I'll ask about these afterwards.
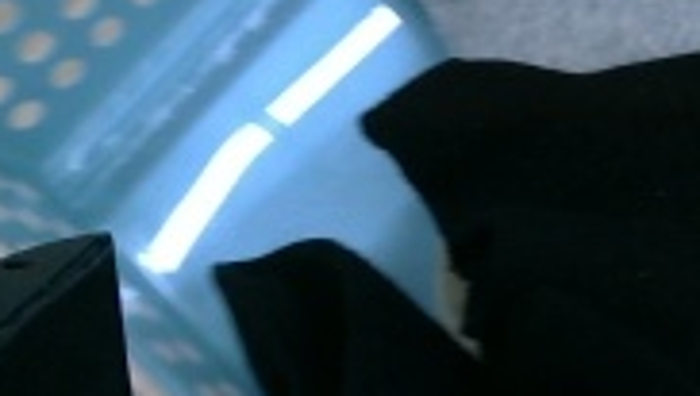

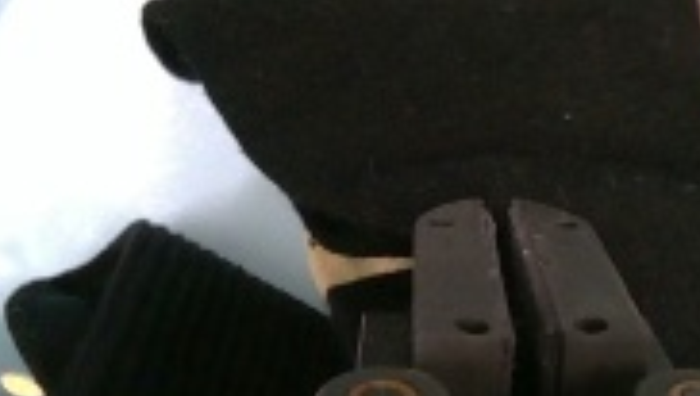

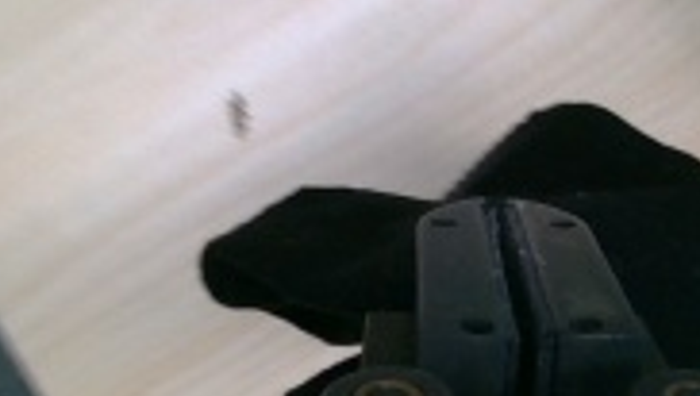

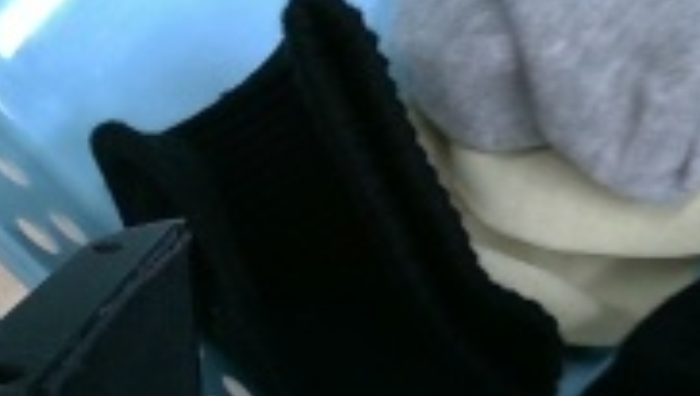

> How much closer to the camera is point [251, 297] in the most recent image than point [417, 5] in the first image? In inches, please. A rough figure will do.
4 inches.
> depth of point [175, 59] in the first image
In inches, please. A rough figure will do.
About 10 inches.
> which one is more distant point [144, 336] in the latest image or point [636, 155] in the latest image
Point [636, 155] in the latest image.
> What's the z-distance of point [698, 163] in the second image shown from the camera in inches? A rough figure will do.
About 5 inches.
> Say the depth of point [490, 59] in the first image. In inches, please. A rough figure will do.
About 8 inches.
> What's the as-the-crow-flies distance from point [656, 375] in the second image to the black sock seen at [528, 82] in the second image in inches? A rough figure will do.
About 3 inches.
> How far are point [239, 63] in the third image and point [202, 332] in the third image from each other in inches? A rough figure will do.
About 4 inches.
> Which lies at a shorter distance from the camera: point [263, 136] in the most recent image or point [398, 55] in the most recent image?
Point [263, 136] in the most recent image.
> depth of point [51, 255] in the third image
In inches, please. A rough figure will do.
About 12 inches.
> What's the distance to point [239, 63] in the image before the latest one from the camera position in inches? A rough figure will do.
About 12 inches.
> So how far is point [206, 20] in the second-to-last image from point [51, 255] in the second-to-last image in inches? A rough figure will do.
About 4 inches.
